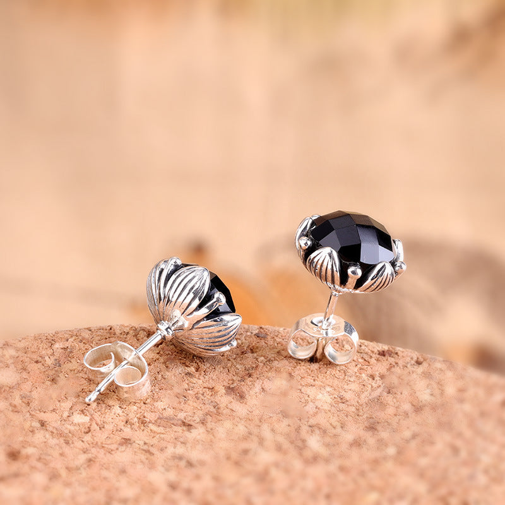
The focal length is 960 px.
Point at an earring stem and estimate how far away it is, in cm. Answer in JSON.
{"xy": [126, 362], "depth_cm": 8.6}
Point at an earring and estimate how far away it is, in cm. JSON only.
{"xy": [176, 320], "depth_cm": 8.6}
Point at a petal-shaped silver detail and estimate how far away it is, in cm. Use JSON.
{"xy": [210, 335], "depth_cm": 8.6}
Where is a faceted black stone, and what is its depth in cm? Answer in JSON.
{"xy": [353, 238], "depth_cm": 8.4}
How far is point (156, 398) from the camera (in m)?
0.086
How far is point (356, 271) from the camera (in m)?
0.083
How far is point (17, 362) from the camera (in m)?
0.089
